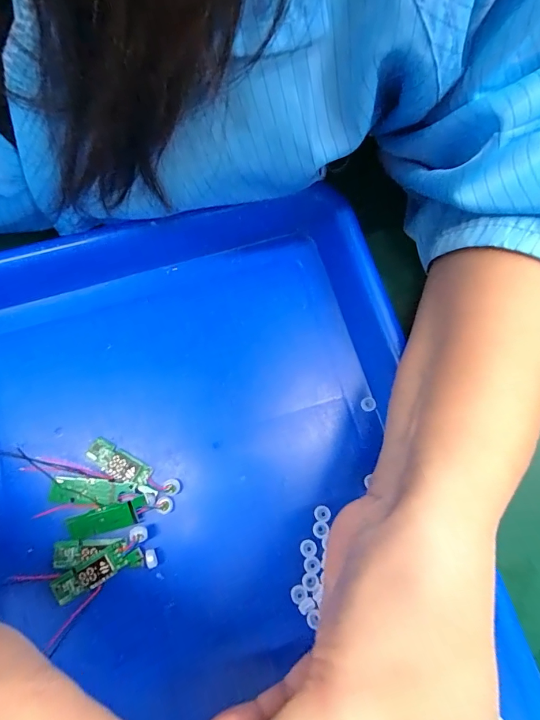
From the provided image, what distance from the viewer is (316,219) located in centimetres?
22.2

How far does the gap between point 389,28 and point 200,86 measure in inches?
2.60

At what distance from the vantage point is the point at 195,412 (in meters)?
0.243

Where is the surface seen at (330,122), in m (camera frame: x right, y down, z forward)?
(0.024, -0.095, 0.161)

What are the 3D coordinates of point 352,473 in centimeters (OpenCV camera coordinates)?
(4.4, 6.1, 21.4)

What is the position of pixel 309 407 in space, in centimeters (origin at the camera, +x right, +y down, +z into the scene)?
(2.3, 2.7, 23.2)

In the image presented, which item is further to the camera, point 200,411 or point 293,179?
point 200,411

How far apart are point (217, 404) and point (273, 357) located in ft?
0.143

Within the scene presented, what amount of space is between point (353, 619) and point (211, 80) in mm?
180

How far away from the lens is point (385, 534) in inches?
4.91

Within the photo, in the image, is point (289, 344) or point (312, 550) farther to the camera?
point (289, 344)

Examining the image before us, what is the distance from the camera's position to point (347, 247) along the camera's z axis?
21.6 centimetres

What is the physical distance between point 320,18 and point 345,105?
0.030 m

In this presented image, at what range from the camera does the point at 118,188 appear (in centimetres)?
18.3

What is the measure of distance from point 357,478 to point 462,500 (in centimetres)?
9.1

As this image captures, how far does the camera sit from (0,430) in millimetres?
220

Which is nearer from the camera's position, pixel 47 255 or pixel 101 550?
pixel 101 550

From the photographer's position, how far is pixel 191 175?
180mm

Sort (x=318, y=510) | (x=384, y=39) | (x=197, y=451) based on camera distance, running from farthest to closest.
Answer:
(x=197, y=451) > (x=318, y=510) > (x=384, y=39)

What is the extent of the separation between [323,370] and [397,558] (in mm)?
126

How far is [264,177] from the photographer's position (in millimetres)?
179

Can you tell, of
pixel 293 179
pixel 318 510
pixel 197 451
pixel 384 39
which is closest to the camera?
pixel 384 39

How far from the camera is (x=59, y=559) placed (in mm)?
194
